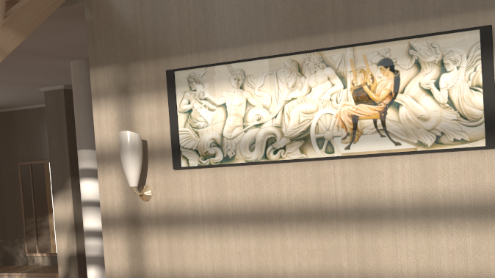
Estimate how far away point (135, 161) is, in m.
3.18
